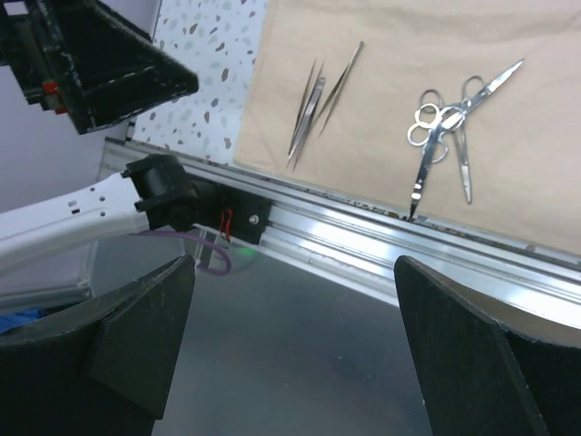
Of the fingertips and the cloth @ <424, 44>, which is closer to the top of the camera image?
The cloth @ <424, 44> is nearer the top of the camera image than the fingertips.
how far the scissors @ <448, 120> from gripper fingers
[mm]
About 335 millimetres.
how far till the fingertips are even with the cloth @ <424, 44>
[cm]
Estimated 34.7 centimetres.
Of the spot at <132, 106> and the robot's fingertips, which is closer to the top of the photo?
The spot at <132, 106> is nearer the top of the photo than the robot's fingertips.
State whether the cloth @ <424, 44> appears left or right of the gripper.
Pretty sure it's right.
